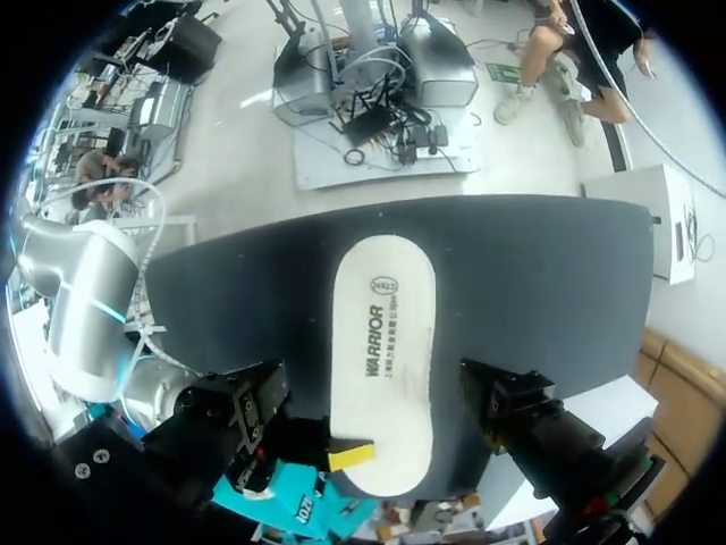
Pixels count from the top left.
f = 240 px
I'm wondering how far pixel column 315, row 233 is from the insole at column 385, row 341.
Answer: Approximately 21 cm
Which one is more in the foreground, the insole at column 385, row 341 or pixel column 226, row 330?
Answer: The insole at column 385, row 341
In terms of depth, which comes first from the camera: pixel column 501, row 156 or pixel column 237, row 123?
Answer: Pixel column 501, row 156
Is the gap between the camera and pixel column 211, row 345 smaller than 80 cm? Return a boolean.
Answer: True
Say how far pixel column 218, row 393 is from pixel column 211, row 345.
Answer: Approximately 43 cm
